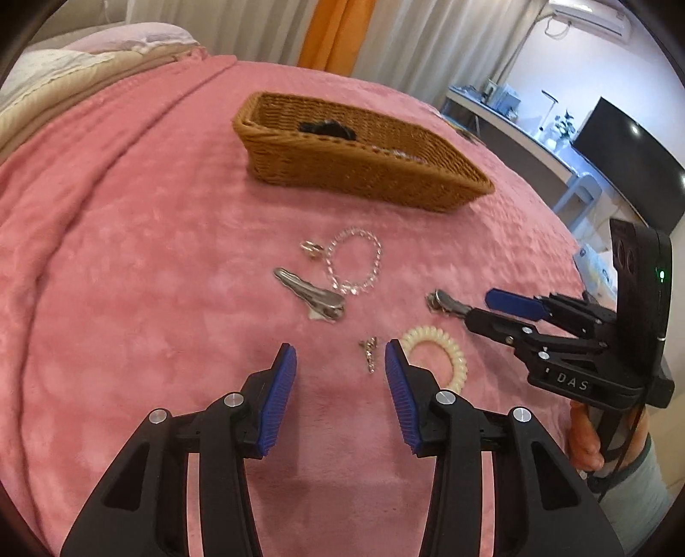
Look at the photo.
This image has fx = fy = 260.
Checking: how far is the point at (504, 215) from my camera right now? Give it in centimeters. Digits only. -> 38.5
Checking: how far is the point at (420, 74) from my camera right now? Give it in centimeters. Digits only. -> 156.7
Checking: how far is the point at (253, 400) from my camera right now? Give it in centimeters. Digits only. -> 7.7
